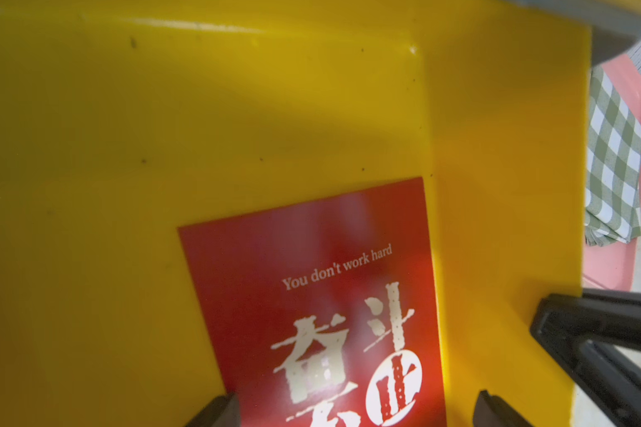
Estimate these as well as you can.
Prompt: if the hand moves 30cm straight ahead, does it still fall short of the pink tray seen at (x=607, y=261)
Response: No.

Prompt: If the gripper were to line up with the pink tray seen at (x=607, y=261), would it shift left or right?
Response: right

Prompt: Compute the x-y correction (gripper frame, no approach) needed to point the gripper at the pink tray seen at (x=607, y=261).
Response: Right by 33.6cm; down by 9.3cm.

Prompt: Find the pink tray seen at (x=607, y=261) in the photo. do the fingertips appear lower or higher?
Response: Lower.

